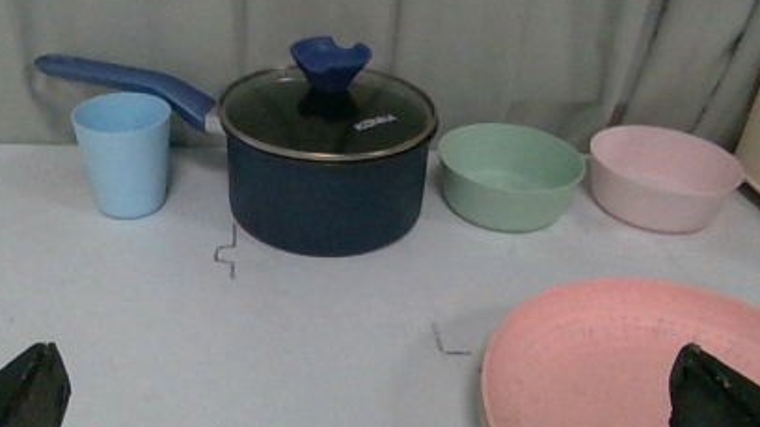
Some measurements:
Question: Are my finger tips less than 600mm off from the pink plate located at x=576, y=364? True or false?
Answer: True

